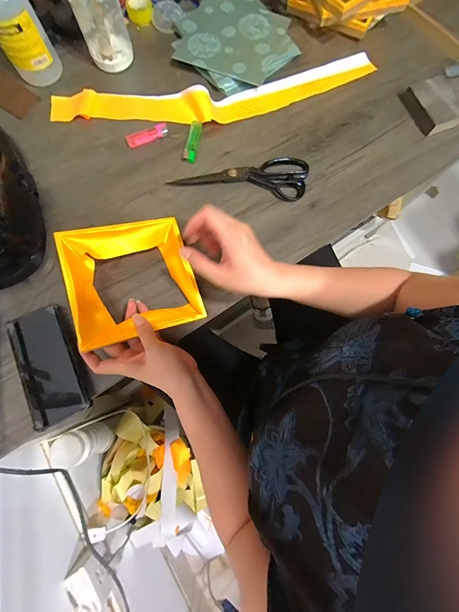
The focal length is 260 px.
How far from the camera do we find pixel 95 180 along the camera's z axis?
1.542ft

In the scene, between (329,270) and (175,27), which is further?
(175,27)

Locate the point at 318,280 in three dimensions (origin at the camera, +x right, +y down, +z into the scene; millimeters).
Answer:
(123, -35, 364)

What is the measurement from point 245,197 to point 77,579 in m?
0.802

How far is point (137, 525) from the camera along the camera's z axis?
722 millimetres

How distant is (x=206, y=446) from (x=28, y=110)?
0.661m

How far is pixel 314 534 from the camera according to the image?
0.195 metres

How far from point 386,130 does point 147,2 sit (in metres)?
0.549

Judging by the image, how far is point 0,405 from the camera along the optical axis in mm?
369

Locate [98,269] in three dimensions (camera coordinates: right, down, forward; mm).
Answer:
(-211, -59, 422)

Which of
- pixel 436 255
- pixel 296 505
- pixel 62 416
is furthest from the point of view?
pixel 436 255

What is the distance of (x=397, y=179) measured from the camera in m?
0.478

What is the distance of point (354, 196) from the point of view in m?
0.462

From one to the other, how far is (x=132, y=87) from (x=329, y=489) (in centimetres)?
69.6

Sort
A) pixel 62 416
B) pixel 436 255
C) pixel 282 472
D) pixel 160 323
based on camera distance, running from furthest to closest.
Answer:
pixel 436 255 → pixel 62 416 → pixel 160 323 → pixel 282 472

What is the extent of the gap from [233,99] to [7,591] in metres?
0.928

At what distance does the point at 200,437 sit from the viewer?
330 mm

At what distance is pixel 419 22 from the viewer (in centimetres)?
53.7

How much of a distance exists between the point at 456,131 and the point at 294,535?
692mm

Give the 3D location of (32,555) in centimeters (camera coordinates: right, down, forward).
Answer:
(-36.6, 46.3, 48.6)

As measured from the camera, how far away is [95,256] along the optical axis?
0.388 m

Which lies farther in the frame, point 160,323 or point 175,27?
point 175,27

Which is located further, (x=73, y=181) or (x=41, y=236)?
(x=73, y=181)
